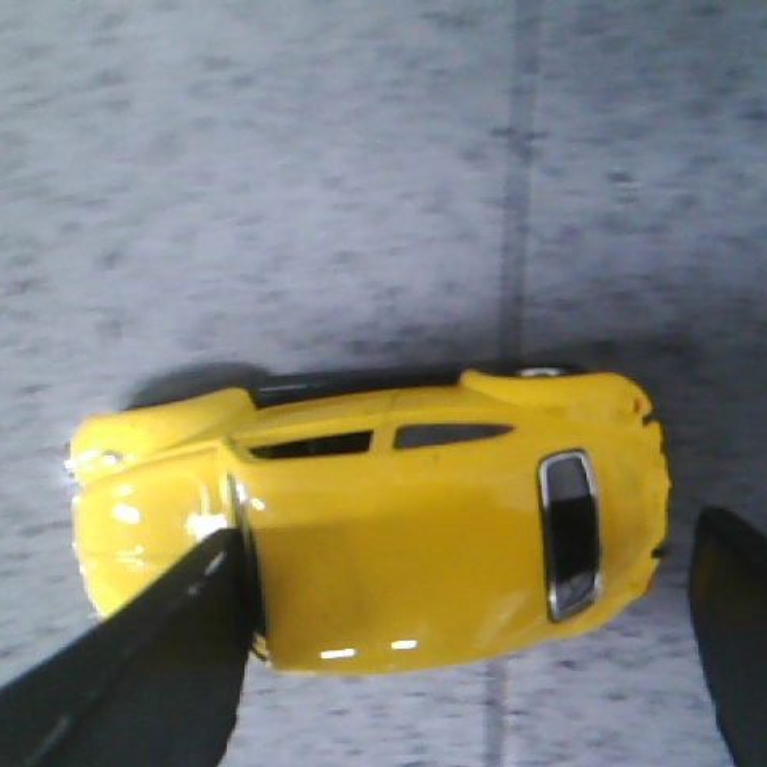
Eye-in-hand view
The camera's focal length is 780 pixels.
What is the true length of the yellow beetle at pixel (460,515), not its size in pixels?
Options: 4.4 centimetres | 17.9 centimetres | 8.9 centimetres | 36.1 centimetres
8.9 centimetres

